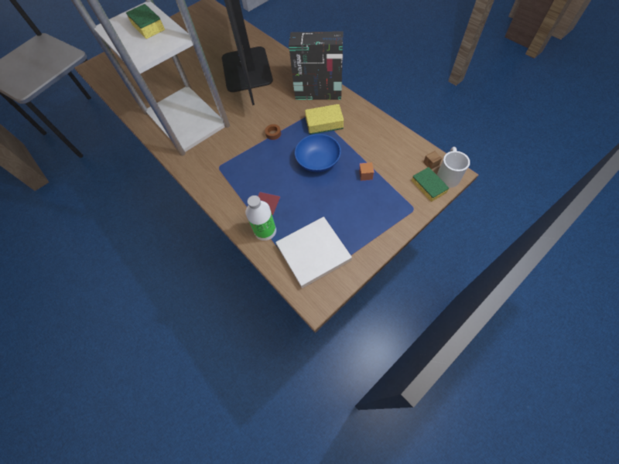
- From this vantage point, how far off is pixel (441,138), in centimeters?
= 204
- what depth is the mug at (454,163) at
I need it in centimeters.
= 98
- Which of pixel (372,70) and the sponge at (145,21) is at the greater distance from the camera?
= pixel (372,70)
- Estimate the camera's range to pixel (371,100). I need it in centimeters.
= 222
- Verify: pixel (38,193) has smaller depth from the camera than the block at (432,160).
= No.
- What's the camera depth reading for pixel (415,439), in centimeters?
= 135
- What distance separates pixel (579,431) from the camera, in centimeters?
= 133
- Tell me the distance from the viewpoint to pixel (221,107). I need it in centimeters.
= 108
